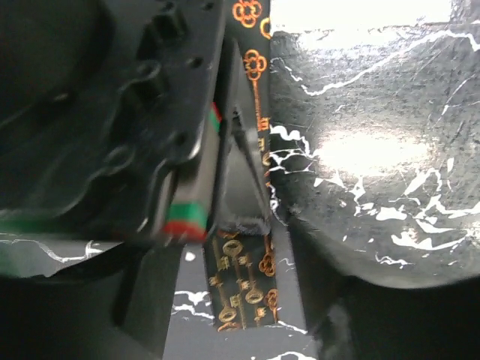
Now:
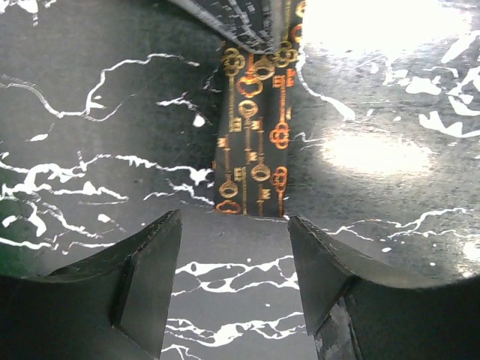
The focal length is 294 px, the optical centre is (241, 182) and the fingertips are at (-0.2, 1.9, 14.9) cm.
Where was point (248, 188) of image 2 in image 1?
[245, 310]
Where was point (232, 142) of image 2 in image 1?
[223, 277]
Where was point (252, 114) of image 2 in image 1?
[237, 252]
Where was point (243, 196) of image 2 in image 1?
[241, 317]
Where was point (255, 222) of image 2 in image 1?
[254, 331]
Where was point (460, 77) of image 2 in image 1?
[423, 204]
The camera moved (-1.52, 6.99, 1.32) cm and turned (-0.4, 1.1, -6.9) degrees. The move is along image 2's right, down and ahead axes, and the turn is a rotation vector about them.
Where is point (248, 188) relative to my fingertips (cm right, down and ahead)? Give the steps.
In image 1: (245, 310)
Lens distortion: small
With the camera's turn undone = (245, 310) rotated by (0.4, -1.1, 6.9) degrees = (224, 307)
Parallax in y = 307 − 188 = 119 px
Pixels from centre = 307 − 182 = 125 px
Depth = (focal length × move down − pixels from centre × move ahead) ÷ parallax = (294 × 6.99 − 125 × 1.32) ÷ 119 = (2055.06 − 165) ÷ 119 = 1890.06 ÷ 119 = 15.9 cm
Right of the camera = (x − centre x) × depth ÷ focal length = (248 − 241) × 15.9 ÷ 294 = 0.4 cm
Down from the camera = (y − centre y) × depth ÷ focal length = (188 − 182) × 15.9 ÷ 294 = 0.3 cm
Offset = (right, down, depth) − fingertips = (0.4, 0.3, 15.9) − (-0.2, 1.9, 14.9) = (0.6, -1.6, 1.0) cm
Would closing now pinch that exact spot? no
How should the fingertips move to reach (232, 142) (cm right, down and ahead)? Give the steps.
In image 1: (223, 277)
Lens distortion: small
With the camera's turn undone = (223, 277) rotated by (0.4, -1.1, 6.9) degrees = (206, 272)
Parallax in y = 272 − 142 = 130 px
Pixels from centre = 272 − 182 = 90 px
Depth = (focal length × move down − pixels from centre × move ahead) ÷ parallax = (294 × 6.99 − 90 × 1.32) ÷ 130 = (2055.06 − 118.8) ÷ 130 = 1936.26 ÷ 130 = 14.9 cm
Right of the camera = (x − centre x) × depth ÷ focal length = (232 − 241) × 14.9 ÷ 294 = -0.5 cm
Down from the camera = (y − centre y) × depth ÷ focal length = (142 − 182) × 14.9 ÷ 294 = -2.0 cm
Offset = (right, down, depth) − fingertips = (-0.5, -2.0, 14.9) − (-0.2, 1.9, 14.9) = (-0.3, -3.9, 0.0) cm
Would closing now pinch that exact spot? no
